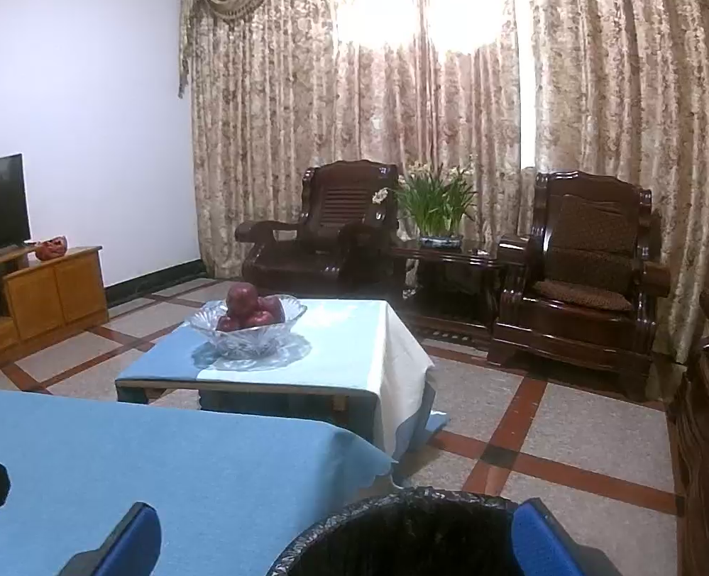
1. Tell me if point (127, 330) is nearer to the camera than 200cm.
No
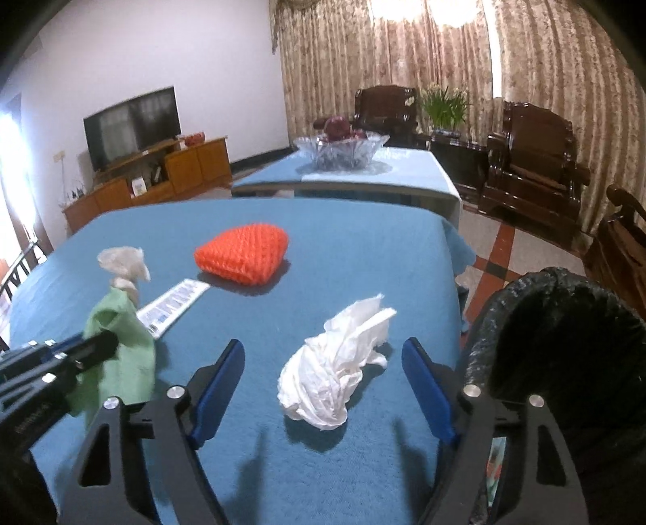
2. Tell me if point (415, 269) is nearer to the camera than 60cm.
Yes
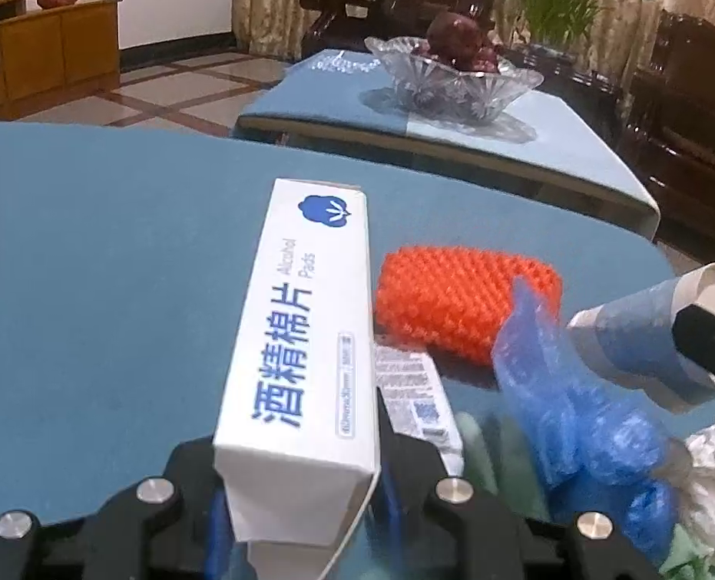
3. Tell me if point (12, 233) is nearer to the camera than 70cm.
Yes
